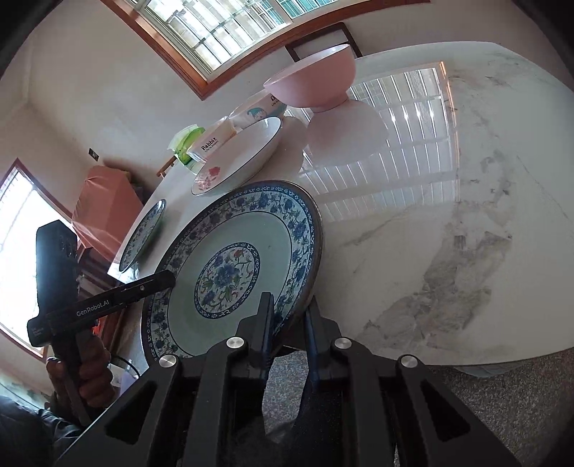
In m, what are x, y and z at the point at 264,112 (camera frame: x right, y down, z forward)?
(-0.035, -0.219, 0.320)

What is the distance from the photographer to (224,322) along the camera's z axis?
0.152 m

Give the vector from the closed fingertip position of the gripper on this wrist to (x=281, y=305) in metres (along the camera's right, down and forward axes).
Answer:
(-0.004, -0.002, -0.008)

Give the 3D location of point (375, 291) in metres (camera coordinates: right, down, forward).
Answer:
(0.050, 0.026, 0.114)

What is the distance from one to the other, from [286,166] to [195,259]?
144mm

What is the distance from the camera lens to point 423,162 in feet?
0.458

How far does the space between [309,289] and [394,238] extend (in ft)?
0.206

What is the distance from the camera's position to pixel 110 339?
165.9 cm

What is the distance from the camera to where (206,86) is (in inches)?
43.39

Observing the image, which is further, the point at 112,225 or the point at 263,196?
the point at 112,225

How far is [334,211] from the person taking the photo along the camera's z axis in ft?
0.542

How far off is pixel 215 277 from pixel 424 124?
0.246 meters

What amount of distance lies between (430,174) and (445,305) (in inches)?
3.82

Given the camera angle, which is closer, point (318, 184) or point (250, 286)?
point (250, 286)

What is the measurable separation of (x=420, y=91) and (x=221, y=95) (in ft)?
4.482

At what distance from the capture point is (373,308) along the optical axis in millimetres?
110

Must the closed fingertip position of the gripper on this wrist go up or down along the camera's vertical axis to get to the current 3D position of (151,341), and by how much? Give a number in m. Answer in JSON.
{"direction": "down", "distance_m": 0.050}

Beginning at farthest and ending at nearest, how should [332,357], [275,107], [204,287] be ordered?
[275,107]
[204,287]
[332,357]

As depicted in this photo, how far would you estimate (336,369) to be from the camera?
68 millimetres

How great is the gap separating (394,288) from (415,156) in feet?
0.369

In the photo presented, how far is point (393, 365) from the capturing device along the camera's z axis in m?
0.066

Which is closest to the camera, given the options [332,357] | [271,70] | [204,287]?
[332,357]

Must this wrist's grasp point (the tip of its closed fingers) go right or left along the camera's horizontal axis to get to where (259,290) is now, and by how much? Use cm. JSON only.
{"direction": "left", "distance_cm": 1.9}

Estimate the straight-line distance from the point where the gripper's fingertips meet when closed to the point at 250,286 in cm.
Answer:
3.9

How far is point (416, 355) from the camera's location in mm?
83

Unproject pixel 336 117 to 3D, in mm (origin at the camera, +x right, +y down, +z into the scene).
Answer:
(68, -169, 255)

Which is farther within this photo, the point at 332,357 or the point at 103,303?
the point at 103,303
